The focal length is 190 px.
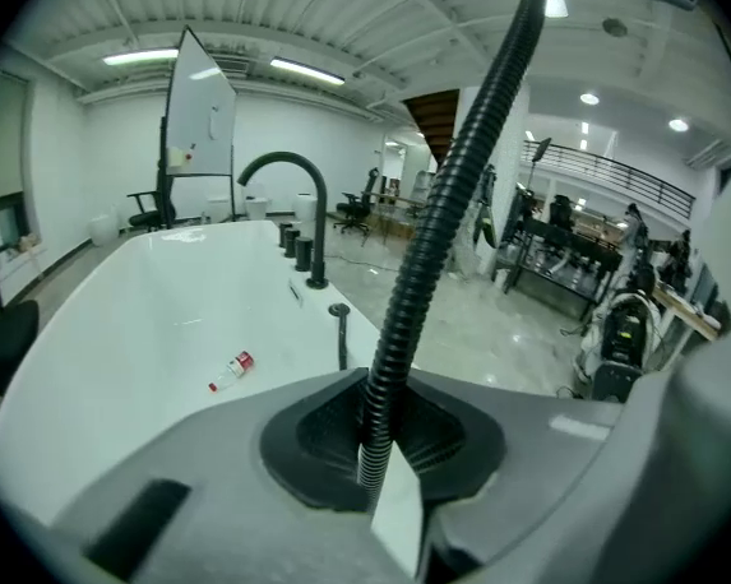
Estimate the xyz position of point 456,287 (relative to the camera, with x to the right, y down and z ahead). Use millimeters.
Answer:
(959, -39, 1925)

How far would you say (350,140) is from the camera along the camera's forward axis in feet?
12.425

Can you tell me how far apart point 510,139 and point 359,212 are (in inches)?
97.71

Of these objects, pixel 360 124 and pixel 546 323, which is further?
pixel 360 124

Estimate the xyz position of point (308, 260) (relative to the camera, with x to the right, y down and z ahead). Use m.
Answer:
(-0.159, -0.085, 0.516)

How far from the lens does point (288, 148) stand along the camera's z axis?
3.202 m

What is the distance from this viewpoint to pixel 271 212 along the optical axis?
3.684 m

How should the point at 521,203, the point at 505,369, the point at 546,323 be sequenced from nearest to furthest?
the point at 505,369, the point at 546,323, the point at 521,203

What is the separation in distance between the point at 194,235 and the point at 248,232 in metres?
0.262

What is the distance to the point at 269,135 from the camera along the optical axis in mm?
2864

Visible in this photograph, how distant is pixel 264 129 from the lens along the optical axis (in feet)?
9.006

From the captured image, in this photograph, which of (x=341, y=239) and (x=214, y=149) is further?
(x=341, y=239)

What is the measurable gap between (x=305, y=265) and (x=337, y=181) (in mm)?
4501

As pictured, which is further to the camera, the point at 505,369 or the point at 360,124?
the point at 360,124

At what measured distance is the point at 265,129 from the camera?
275.4cm

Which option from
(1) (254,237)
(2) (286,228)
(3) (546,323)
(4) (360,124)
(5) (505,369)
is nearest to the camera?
(2) (286,228)

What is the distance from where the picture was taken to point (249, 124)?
2537 millimetres

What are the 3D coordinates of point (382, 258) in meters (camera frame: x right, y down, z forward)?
(0.209, -0.426, 2.388)

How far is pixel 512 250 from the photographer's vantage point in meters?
2.313

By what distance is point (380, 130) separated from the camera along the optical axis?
402.0 cm

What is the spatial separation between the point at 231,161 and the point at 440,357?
257.8cm

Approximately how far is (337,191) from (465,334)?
14.221 ft

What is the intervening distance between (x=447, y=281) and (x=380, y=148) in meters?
4.375
